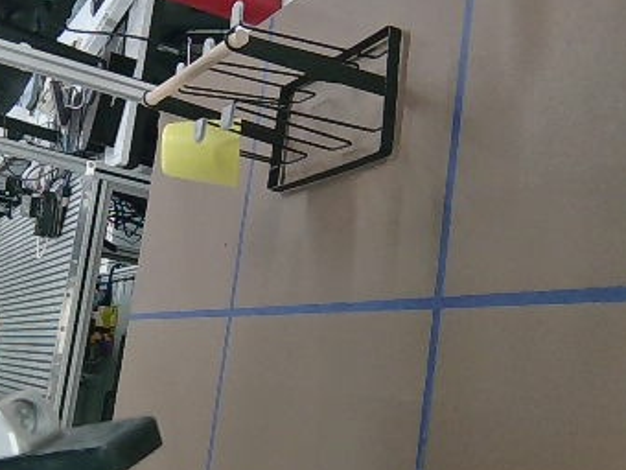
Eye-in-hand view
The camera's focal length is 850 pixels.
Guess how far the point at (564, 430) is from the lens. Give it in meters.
Approximately 0.580m.
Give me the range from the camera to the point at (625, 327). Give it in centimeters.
The point at (625, 327) sits about 55.7cm away.
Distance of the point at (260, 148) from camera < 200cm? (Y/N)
Y
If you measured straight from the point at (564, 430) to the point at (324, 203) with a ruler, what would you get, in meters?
Best guess: 0.400m.
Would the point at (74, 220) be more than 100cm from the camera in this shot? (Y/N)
Y
